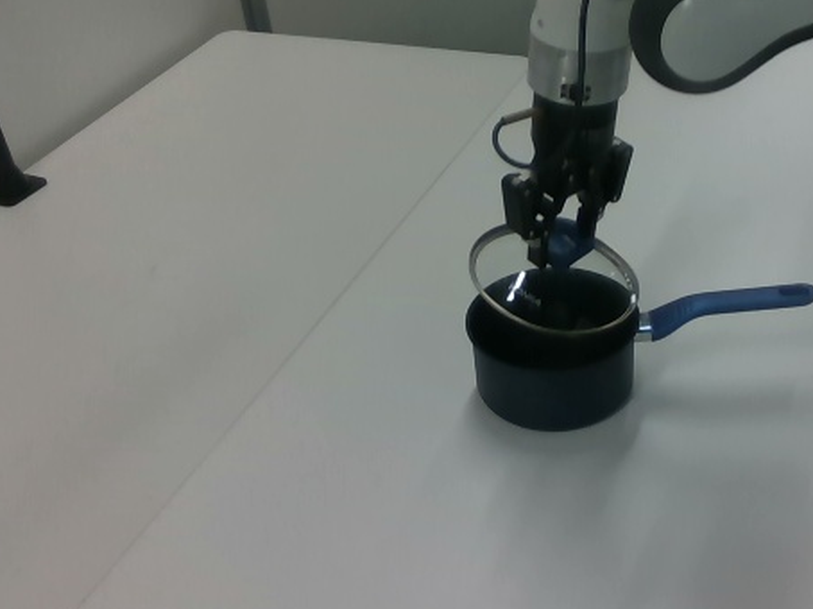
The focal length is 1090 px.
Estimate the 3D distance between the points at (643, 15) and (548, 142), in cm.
18.1
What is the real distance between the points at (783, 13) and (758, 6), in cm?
2.0
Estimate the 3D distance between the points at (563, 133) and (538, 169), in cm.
4.7
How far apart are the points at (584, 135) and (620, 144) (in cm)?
9.3
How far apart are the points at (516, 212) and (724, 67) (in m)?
0.253
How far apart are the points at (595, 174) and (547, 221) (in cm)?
6.0
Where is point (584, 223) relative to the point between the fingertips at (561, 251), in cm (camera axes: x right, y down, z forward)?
2.2, -2.7, 0.0
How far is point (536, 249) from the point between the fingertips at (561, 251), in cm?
4.5
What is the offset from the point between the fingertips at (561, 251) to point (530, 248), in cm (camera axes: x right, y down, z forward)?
-3.0, -0.2, -3.6
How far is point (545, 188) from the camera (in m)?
0.972
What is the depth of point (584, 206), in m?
1.038
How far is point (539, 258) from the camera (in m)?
1.017
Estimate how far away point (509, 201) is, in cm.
96.7
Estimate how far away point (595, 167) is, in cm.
98.0
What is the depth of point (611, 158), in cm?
101.3
